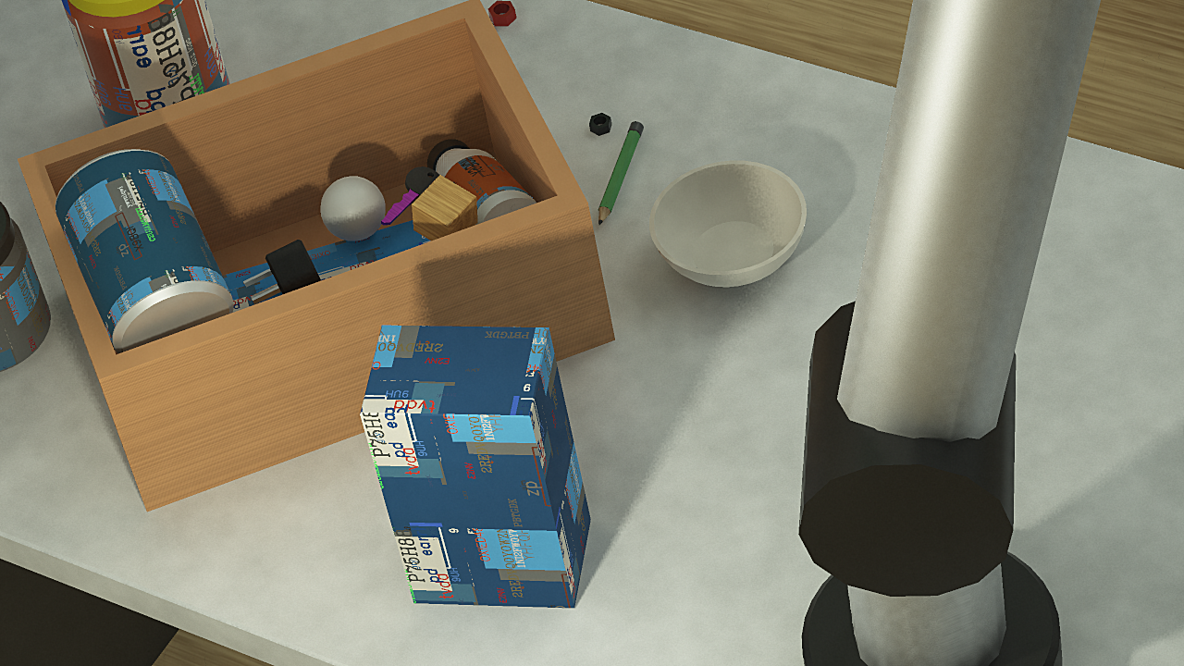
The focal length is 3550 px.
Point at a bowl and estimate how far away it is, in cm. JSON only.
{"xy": [728, 222], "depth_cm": 220.0}
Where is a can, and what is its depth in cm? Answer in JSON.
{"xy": [140, 248], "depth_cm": 203.6}
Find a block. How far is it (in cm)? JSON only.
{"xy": [443, 209], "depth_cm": 209.0}
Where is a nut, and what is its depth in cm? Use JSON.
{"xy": [499, 9], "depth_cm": 236.2}
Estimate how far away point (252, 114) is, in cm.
218.0
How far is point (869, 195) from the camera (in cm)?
220.4
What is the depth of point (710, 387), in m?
2.116
